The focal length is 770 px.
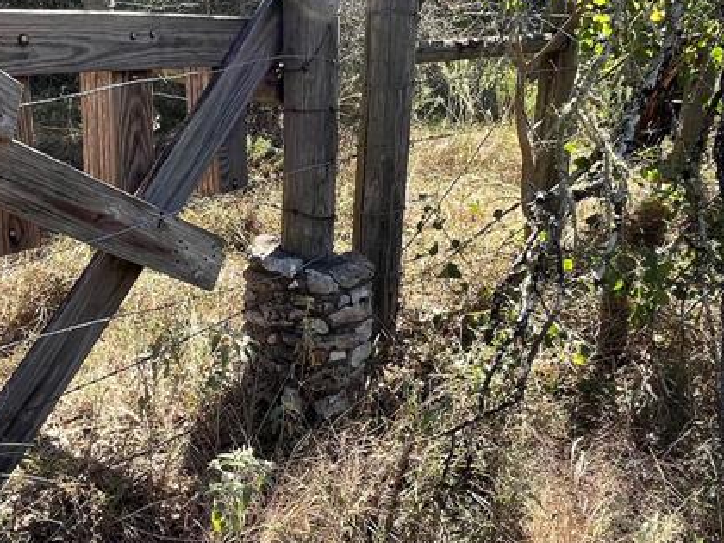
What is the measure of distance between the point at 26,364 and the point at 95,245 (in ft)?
1.26

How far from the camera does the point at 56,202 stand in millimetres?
1992

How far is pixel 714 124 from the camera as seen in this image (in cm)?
302

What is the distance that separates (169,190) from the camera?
90.3 inches

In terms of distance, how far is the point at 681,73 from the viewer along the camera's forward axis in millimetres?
2916

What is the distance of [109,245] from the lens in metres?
2.15

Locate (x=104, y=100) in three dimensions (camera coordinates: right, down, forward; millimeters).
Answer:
(-1341, -885, 3763)

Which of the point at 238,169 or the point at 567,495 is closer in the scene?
the point at 567,495

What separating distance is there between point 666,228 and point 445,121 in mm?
4100

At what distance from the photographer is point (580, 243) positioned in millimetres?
2633

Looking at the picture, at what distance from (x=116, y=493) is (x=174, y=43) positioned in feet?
4.61

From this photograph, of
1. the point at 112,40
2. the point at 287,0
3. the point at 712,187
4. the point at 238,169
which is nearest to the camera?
the point at 112,40

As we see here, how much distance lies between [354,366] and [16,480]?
4.01 ft

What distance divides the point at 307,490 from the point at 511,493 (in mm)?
596

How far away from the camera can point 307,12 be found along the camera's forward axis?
2.55 metres

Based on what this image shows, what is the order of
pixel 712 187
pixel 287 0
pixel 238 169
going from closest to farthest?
pixel 287 0, pixel 712 187, pixel 238 169

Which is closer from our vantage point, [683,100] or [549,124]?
[683,100]

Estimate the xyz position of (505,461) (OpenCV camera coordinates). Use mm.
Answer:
(412, 561, 2501)

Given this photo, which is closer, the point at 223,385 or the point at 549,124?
the point at 223,385

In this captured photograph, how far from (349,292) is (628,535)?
111 centimetres

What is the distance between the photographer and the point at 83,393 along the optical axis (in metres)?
2.95

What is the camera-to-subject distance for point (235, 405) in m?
2.76

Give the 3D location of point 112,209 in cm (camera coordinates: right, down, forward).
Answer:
(-71, -18, 210)
